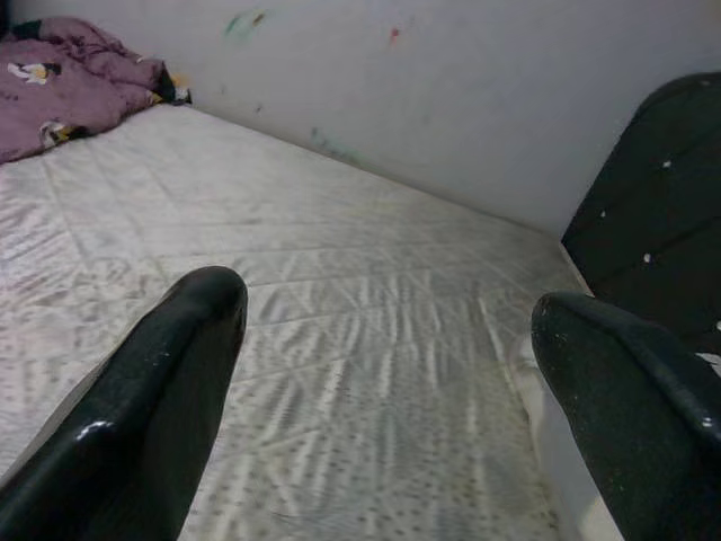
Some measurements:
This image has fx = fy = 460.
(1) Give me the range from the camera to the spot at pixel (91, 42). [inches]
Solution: 51.6 inches
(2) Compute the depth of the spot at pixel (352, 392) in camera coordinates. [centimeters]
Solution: 62.2 centimeters
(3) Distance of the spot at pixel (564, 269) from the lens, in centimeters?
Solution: 123.6 centimeters
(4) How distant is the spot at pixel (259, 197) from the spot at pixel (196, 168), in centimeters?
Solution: 17.2 centimeters
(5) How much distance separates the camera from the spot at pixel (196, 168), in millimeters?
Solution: 1058 millimeters
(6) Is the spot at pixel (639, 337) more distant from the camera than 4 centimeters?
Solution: yes
